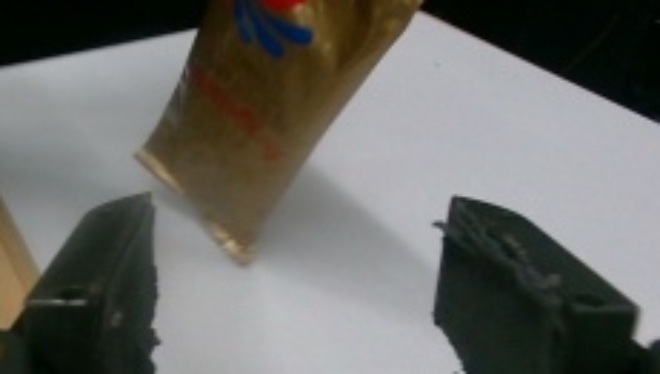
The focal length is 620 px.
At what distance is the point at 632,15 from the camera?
160.0 cm

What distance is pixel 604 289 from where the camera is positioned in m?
0.08

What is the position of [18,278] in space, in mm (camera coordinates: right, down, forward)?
(-193, 57, 360)

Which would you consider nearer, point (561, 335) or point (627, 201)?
point (561, 335)

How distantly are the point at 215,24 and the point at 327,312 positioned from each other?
0.17 meters

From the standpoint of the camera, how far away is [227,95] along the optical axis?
32.2 cm

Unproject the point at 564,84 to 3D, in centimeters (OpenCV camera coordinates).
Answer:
(21.2, -9.4, 61.7)

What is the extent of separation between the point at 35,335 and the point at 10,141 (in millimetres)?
442

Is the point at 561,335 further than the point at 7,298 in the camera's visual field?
No

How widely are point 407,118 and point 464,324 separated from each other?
1.458 ft

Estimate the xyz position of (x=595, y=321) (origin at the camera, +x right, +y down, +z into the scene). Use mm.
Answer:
(30, 15, 75)

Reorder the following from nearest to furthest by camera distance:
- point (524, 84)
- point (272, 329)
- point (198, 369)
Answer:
point (198, 369)
point (272, 329)
point (524, 84)

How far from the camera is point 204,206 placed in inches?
14.51

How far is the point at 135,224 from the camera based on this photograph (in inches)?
3.40

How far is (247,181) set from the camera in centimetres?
33.7

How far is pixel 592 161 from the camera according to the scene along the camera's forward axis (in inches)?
20.02

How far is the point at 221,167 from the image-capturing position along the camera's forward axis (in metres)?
0.35

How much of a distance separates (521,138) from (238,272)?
0.28 meters

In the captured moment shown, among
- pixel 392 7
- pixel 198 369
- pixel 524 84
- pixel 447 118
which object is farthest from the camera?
pixel 524 84

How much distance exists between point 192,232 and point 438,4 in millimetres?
1568

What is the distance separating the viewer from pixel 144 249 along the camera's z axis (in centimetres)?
8.7

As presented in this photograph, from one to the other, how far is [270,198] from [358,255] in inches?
3.17
